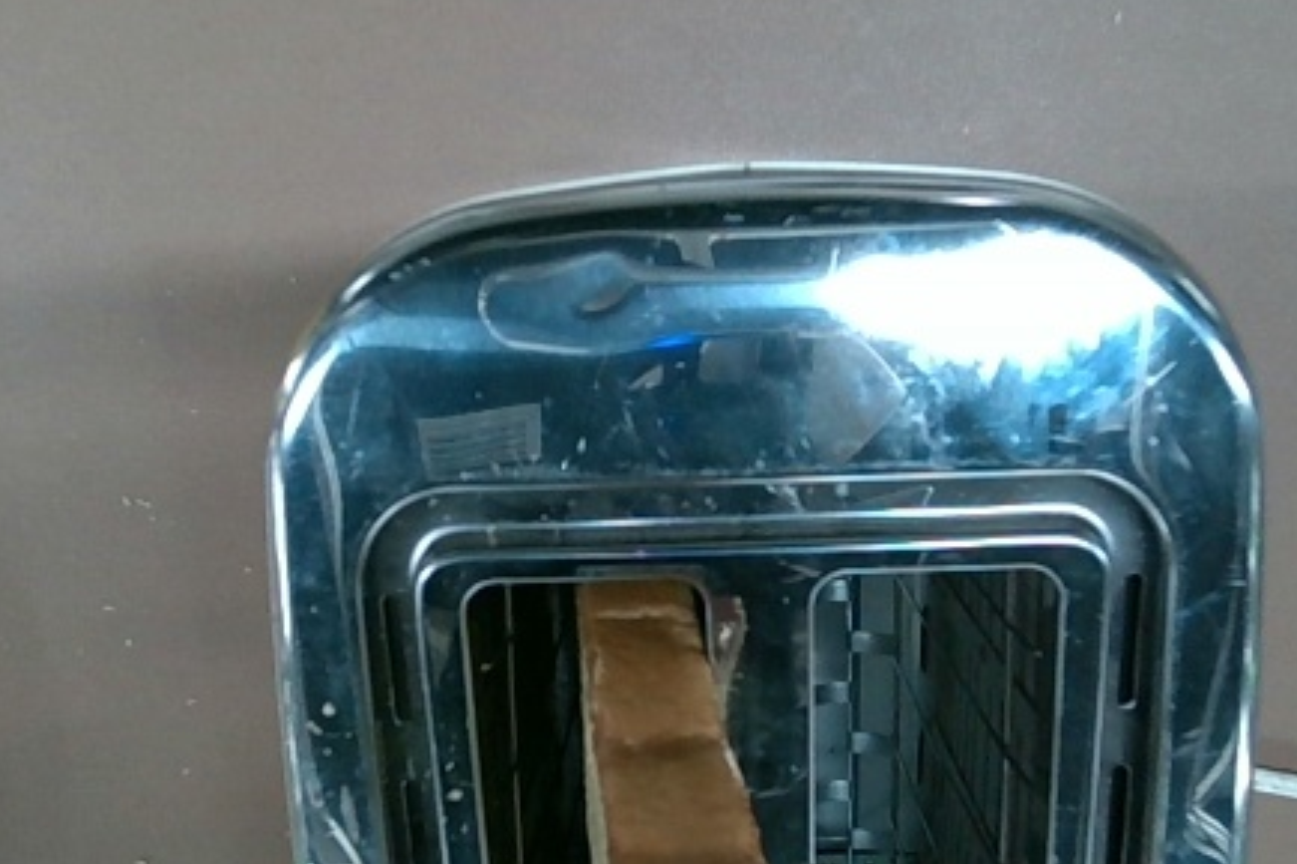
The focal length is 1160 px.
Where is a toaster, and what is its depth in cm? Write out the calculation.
Location: (927, 417)
Endpoints: (286, 719), (1253, 635)
Apparent size = √((1253 − 286)² + (719 − 635)²) = 971 px
Physical size ≈ 14.7 cm
Distance = focal length × physical size ÷ apparent size = 1160 × 14.7 ÷ 971 = 17.6 cm
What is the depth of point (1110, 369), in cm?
16.0
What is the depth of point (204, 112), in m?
0.33
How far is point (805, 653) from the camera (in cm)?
23.1
